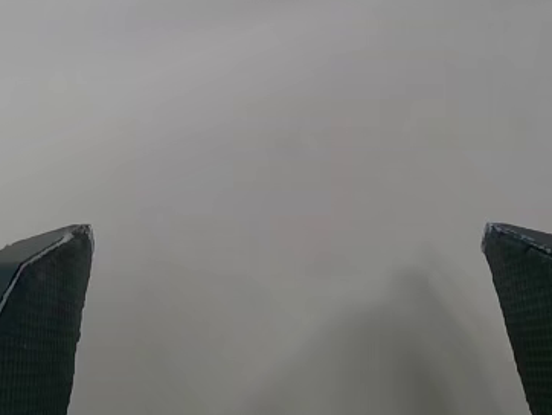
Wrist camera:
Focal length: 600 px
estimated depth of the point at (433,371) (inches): 4
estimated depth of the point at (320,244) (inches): 5
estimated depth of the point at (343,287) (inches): 5
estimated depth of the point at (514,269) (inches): 4
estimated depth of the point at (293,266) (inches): 5
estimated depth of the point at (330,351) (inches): 4
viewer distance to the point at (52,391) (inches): 3
